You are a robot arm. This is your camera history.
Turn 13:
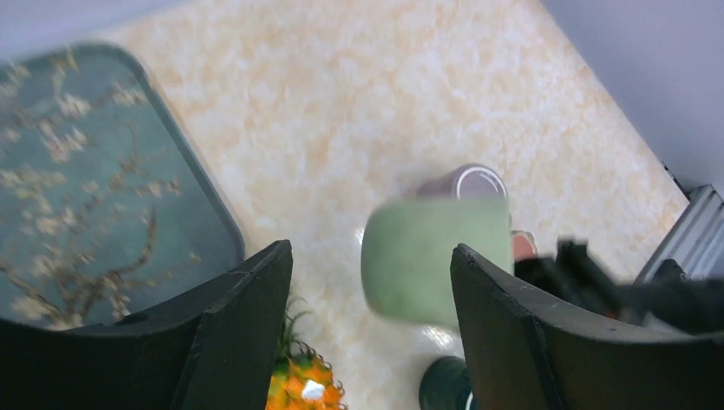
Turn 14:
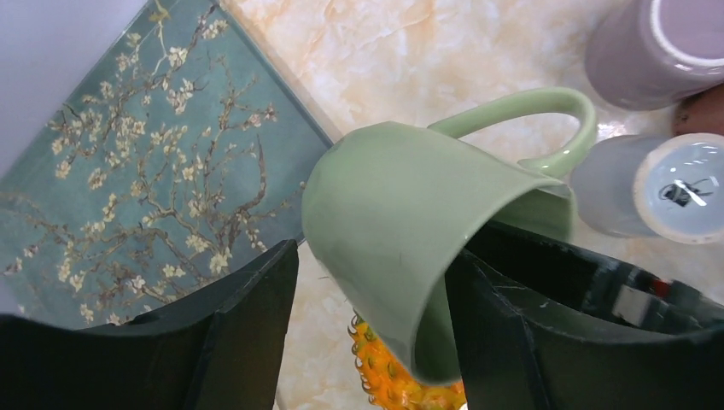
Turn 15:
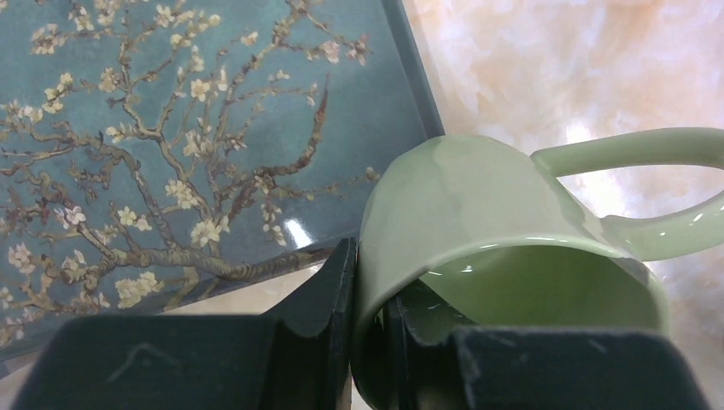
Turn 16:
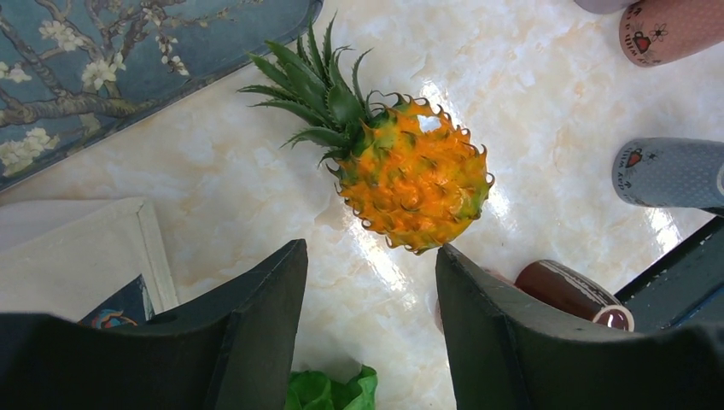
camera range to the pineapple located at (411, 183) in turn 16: 0.234 metres
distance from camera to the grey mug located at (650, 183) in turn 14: 0.225 metres
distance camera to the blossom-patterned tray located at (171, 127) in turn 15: 0.268 metres
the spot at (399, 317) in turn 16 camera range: 0.348 metres
